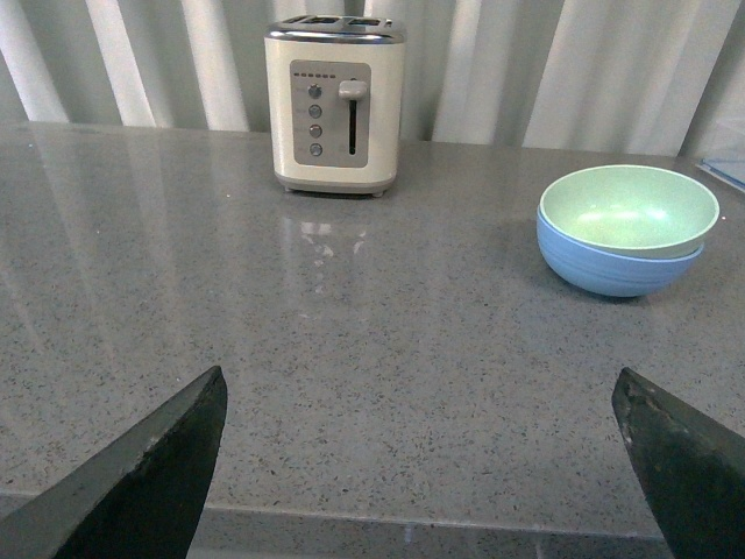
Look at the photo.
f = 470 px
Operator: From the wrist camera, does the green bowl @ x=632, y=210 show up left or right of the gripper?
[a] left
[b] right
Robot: b
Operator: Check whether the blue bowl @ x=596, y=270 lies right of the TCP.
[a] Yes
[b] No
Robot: a
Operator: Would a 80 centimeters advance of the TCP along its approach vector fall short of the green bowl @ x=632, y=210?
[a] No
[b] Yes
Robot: a
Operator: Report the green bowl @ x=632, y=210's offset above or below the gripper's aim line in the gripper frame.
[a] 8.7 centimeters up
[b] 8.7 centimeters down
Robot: b
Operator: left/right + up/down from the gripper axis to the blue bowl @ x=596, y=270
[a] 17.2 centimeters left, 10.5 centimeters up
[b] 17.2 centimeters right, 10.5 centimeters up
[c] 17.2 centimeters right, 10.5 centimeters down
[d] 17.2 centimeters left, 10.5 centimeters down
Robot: c
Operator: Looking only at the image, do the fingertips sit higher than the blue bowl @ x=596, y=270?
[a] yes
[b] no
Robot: b
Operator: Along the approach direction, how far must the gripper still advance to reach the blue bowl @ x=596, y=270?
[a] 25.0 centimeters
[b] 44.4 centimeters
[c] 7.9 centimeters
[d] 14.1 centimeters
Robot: a
